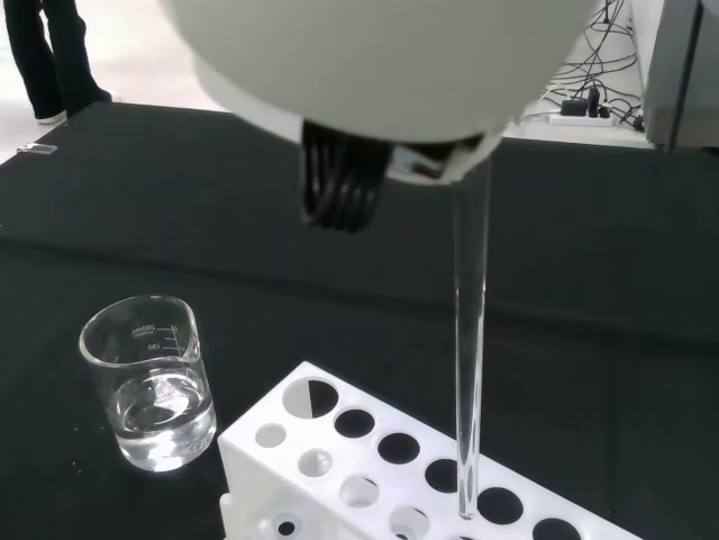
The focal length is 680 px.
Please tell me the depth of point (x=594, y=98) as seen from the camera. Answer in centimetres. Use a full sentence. Along the camera's viewing axis, point (x=594, y=98) is 262 centimetres out.
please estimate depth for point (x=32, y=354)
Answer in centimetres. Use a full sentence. The range from the camera to point (x=32, y=354) is 55 centimetres.
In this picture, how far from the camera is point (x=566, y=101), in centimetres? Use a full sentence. Point (x=566, y=101) has a depth from the camera of 265 centimetres.
